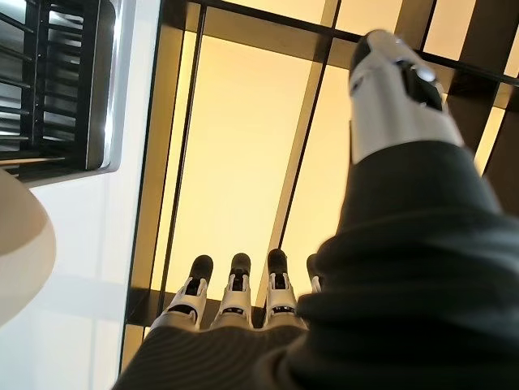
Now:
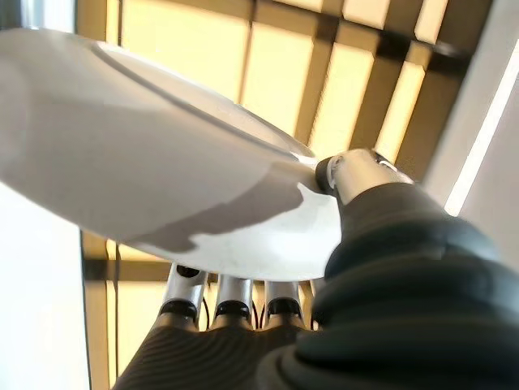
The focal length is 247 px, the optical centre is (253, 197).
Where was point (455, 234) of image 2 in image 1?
moved
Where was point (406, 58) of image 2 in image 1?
[495, 94]
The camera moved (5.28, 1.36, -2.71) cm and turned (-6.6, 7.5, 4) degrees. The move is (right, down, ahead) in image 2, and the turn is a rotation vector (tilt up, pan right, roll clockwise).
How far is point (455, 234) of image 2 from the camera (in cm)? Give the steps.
Same point in image 1: it moved, so can't triangulate
Depth by eye: about 4.7 cm
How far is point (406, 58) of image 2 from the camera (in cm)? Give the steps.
Same point in image 1: (495, 94)
Lens distortion: small
With the camera's turn undone = (495, 94) rotated by (6.6, -7.5, -4) degrees = (442, 57)
Disparity in x = 442 - 406 = 36 px
Pixels from centre = 442 - 253 = 189 px
Depth = (focal length * move right - pixels from centre * move ahead) / disparity = (247 * 5.28 - 189 * (-2.71)) / 36 = (1304.16 - (-512.19)) / 36 = 1816.35 / 36 = 50.5 cm
